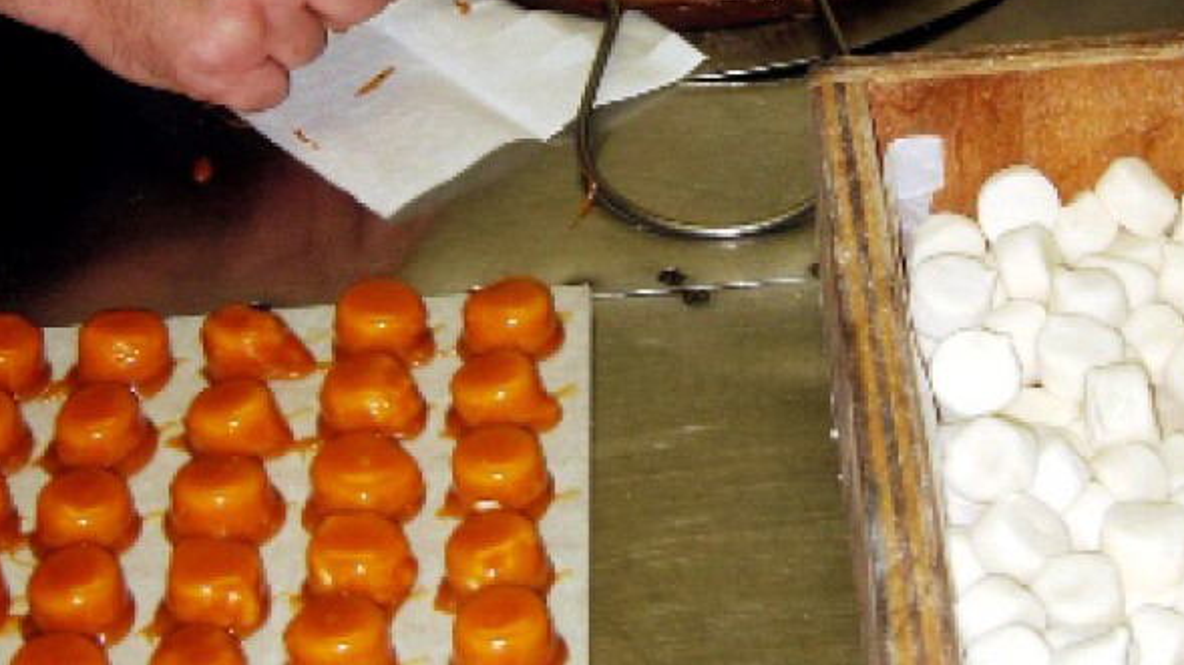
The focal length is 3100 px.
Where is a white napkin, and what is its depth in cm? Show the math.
Location: (453, 81)
Edge pixels: (246, 119), (674, 35)
Span in pixels = sqrt((674 - 246)^2 + (119 - 35)^2) = 436 px
Real span: about 14.9 cm
Distance = focal length * real span / span in pixels = 3100 * 14.9 / 436 = 105.9 cm
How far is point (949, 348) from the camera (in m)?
0.877
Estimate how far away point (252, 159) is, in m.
1.045
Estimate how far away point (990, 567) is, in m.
0.848
